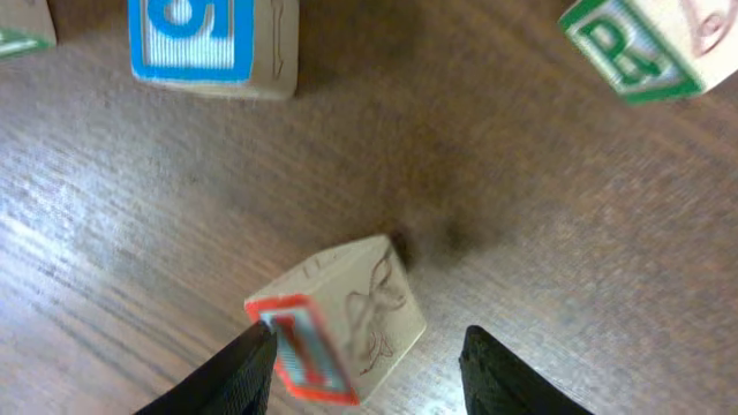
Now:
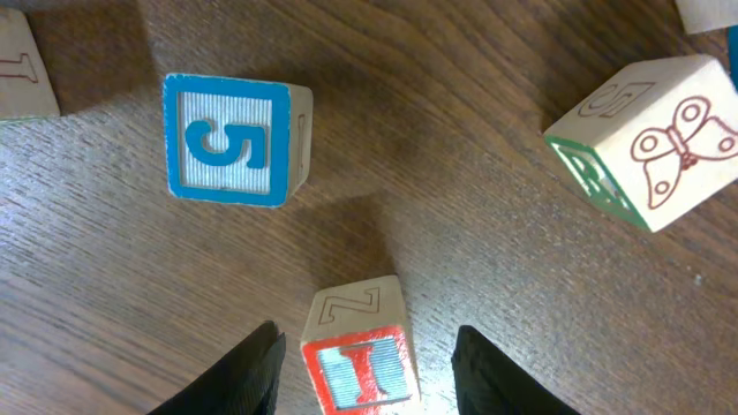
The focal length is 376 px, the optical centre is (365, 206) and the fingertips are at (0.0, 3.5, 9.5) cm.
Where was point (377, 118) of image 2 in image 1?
[366, 21]
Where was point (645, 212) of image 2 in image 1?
[694, 61]
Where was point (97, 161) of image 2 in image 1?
[88, 90]
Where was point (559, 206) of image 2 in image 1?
[586, 112]
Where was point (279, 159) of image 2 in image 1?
[243, 24]
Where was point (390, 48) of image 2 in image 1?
out of view
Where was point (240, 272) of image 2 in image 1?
[226, 207]
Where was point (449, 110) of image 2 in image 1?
[445, 5]
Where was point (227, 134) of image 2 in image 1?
[191, 2]
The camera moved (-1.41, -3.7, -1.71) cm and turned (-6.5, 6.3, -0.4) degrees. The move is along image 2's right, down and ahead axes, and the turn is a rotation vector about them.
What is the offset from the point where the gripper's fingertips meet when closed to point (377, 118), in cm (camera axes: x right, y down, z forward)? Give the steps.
In image 1: (366, 21)
Lens distortion: small
With the camera's turn undone = (366, 21) rotated by (6.5, -6.3, 0.4) degrees = (325, -37)
Parallax in y = -37 − 118 = -155 px
Pixels from centre = -37 − 206 = -243 px
Depth = (focal length × move down − pixels from centre × move ahead) ÷ parallax = (376 × (-3.7) − (-243) × (-1.71)) ÷ (-155) = (-1391.2 − 415.53) ÷ (-155) = -1806.73 ÷ (-155) = 11.7 cm
Right of the camera = (x − centre x) × depth ÷ focal length = (377 − 365) × 11.7 ÷ 376 = 0.4 cm
Down from the camera = (y − centre y) × depth ÷ focal length = (118 − 206) × 11.7 ÷ 376 = -2.7 cm
Offset = (right, down, depth) − fingertips = (0.4, -2.7, 11.7) − (0.0, 3.5, 9.5) = (0.4, -6.2, 2.2) cm
Between the fingers? no
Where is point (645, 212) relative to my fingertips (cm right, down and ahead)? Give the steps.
In image 1: (694, 61)
Lens distortion: small
With the camera's turn undone = (694, 61) rotated by (6.5, -6.3, 0.4) degrees = (642, 27)
Parallax in y = 27 − 212 = -185 px
Pixels from centre = 27 − 206 = -179 px
Depth = (focal length × move down − pixels from centre × move ahead) ÷ parallax = (376 × (-3.7) − (-179) × (-1.71)) ÷ (-185) = (-1391.2 − 306.09) ÷ (-185) = -1697.29 ÷ (-185) = 9.2 cm
Right of the camera = (x − centre x) × depth ÷ focal length = (645 − 365) × 9.2 ÷ 376 = 6.9 cm
Down from the camera = (y − centre y) × depth ÷ focal length = (212 − 206) × 9.2 ÷ 376 = 0.1 cm
Offset = (right, down, depth) − fingertips = (6.9, 0.1, 9.2) − (0.0, 3.5, 9.5) = (6.9, -3.4, -0.3) cm
Between the fingers? no
